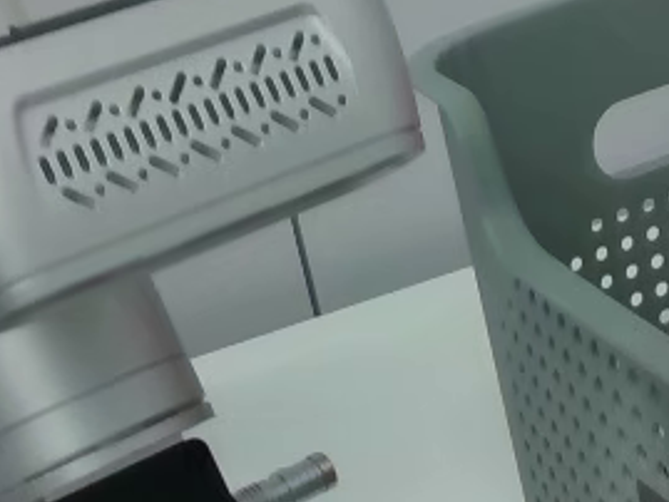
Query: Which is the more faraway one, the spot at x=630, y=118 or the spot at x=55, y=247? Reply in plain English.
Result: I'd go with the spot at x=630, y=118.
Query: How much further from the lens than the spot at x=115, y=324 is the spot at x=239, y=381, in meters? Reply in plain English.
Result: By about 0.416 m.
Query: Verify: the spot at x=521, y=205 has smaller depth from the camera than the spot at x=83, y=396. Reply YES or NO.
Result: NO.
